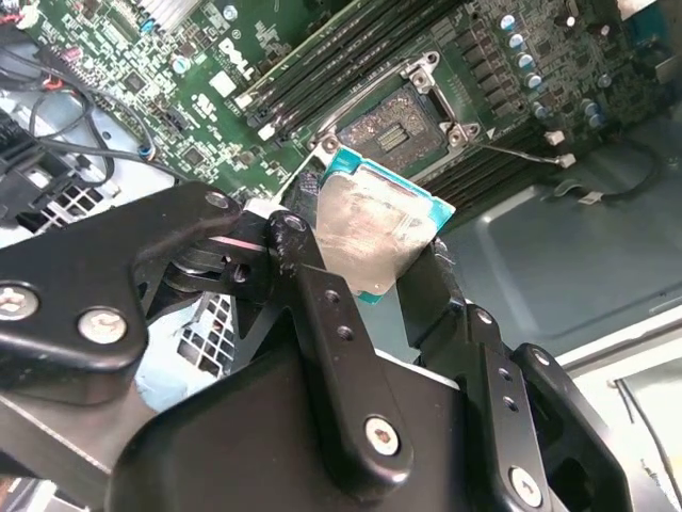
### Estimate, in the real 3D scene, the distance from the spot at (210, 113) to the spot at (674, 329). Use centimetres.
~28.4 cm

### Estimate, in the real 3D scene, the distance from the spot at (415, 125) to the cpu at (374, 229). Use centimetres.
~16.4 cm

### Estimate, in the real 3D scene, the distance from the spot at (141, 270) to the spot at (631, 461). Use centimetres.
~10.7 cm

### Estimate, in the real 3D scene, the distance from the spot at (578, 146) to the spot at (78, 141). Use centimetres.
~34.6 cm

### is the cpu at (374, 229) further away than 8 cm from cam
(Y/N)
Y

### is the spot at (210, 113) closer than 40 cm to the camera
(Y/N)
Y

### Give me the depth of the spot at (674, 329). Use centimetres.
~18.5 cm

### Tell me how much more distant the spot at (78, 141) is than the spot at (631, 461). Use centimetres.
~20.1 cm

